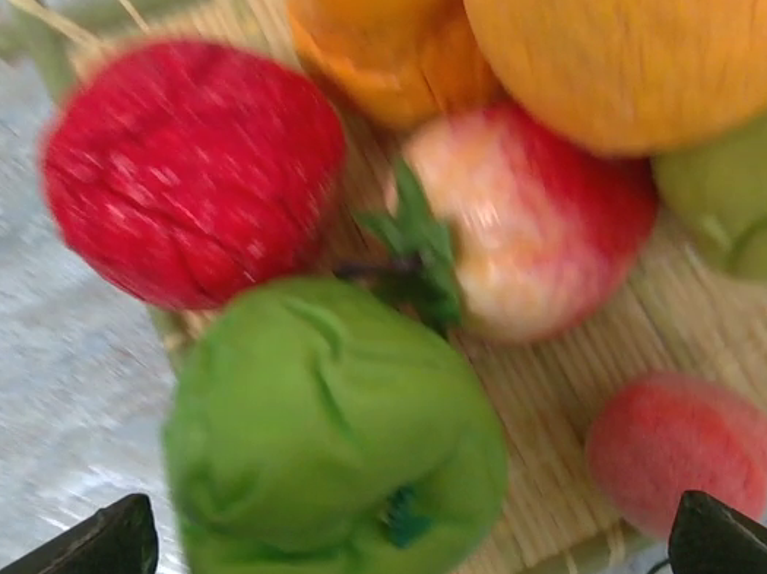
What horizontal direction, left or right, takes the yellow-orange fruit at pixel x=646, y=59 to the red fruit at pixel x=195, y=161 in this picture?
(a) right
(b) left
b
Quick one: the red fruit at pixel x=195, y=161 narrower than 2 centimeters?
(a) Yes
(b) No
b
